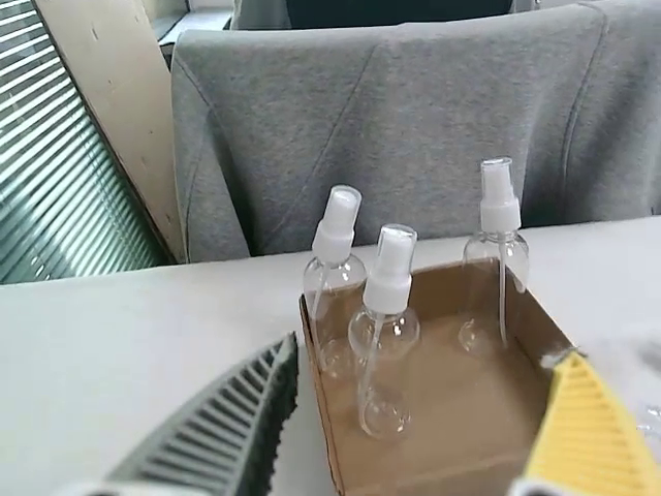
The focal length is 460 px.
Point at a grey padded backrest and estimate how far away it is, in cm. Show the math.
Location: (413, 115)
Endpoints: (412, 24), (429, 237)
Size in the image = sqrt((429 - 412)^2 + (237 - 24)^2) = 214 px
True size ≈ 21.0 cm
Depth = focal length * true size / size in the image = 460 * 21.0 / 214 = 45.1 cm
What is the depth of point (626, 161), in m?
0.467
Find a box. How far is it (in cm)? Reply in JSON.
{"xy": [443, 413], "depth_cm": 32.1}
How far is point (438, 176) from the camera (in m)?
0.466
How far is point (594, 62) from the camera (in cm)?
39.8
